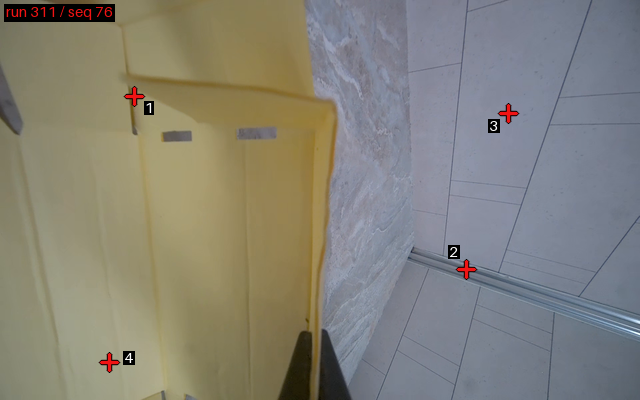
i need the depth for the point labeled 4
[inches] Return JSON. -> {"value_in": 4.9}
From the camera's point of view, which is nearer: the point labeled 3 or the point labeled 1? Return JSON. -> {"value": "point labeled 1"}
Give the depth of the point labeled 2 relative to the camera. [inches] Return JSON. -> {"value_in": 23.6}
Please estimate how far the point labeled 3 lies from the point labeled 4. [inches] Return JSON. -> {"value_in": 21.5}
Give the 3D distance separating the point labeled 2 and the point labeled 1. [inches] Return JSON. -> {"value_in": 28.7}
